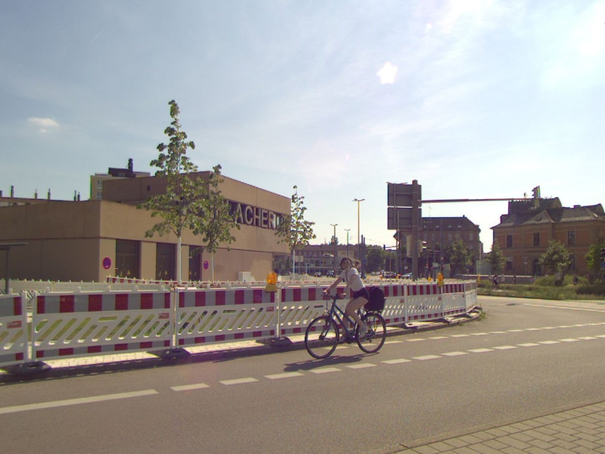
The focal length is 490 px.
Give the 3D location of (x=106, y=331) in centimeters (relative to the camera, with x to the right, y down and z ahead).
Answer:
(-501, 257, 1218)

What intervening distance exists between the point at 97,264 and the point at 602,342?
19971 millimetres

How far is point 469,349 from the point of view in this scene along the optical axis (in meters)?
8.80

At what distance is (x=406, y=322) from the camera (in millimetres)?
12230

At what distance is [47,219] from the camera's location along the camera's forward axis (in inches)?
937

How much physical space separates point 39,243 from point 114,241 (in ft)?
12.4

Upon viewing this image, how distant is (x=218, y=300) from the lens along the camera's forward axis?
8.61 meters

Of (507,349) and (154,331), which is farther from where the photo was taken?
(154,331)

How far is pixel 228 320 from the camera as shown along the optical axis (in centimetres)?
1404

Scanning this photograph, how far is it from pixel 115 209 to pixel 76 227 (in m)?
1.95

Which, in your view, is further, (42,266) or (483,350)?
(42,266)

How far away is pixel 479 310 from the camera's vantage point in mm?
17114

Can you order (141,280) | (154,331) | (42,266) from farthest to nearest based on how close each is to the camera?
(42,266)
(141,280)
(154,331)

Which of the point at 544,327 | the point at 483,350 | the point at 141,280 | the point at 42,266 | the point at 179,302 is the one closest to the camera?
the point at 179,302

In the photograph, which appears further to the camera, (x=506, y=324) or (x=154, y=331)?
(x=506, y=324)

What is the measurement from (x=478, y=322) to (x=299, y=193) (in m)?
14.5

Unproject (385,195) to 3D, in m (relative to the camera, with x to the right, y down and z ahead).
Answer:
(4.36, -1.61, 26.22)

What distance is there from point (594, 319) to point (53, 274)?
22.5 m

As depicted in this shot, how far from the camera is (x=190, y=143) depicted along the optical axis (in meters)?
13.6

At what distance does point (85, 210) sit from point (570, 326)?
66.0 ft

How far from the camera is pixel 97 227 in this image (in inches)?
886

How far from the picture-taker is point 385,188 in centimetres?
2633

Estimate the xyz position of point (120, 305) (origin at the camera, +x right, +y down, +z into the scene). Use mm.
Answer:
(-2868, 1187, 7537)
